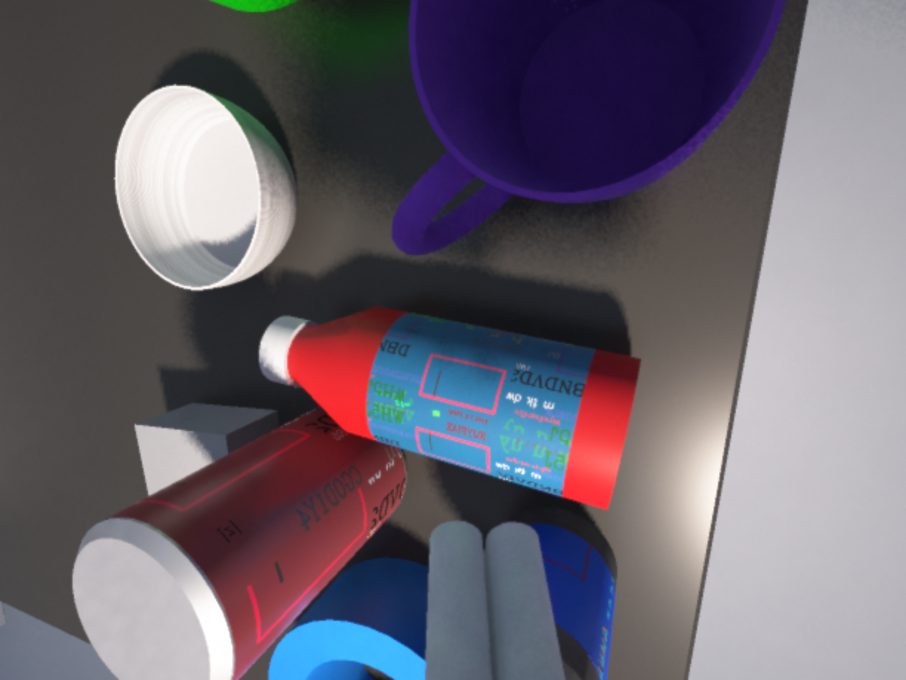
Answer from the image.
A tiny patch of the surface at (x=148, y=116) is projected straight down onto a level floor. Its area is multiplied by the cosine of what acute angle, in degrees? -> 87°
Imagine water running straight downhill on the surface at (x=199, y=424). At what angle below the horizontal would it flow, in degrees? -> 89°
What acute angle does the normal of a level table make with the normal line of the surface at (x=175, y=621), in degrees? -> 0°
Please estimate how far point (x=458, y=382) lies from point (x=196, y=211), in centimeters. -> 18 cm
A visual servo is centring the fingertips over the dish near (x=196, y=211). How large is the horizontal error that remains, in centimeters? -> 18 cm
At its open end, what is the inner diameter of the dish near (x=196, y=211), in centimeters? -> 8 cm
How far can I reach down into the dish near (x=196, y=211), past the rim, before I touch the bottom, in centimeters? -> 3 cm
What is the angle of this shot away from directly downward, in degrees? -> 24°
